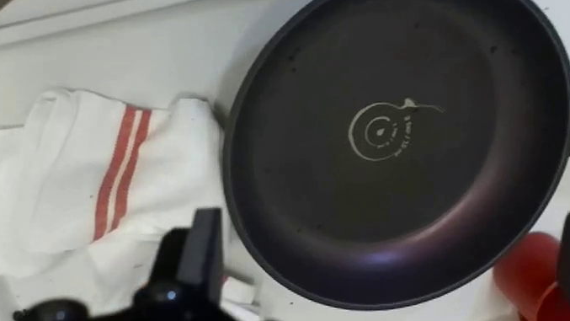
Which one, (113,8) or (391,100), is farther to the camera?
(391,100)

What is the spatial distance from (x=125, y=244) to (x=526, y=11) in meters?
0.390

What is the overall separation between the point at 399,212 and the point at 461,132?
0.306 feet

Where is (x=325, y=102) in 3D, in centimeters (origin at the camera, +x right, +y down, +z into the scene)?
(3.4, -5.0, 53.0)

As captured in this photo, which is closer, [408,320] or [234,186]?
[234,186]

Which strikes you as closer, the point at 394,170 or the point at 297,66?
the point at 297,66

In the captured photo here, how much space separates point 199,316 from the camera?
10.8cm

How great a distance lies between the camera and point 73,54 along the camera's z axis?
0.485 meters

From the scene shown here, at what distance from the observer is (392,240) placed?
0.589 m

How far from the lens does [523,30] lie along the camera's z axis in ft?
1.623

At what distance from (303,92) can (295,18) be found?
0.088m

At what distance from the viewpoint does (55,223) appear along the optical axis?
1.767 feet

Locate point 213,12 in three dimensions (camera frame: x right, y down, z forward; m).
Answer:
(-0.058, -0.120, 0.497)

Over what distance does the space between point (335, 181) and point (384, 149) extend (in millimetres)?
53

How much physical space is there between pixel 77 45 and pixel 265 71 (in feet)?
0.492

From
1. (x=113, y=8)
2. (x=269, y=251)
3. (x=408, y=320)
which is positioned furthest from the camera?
(x=408, y=320)

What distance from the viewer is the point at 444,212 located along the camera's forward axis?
57.8 cm

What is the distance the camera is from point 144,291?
0.113 m

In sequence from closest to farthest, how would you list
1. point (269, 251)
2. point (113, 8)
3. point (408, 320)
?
point (113, 8), point (269, 251), point (408, 320)

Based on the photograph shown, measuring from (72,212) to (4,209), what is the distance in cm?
5.6

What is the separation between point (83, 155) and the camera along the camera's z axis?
0.518 metres

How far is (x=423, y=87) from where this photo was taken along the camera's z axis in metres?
0.540

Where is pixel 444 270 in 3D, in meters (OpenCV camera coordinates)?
(0.142, 0.098, 0.554)
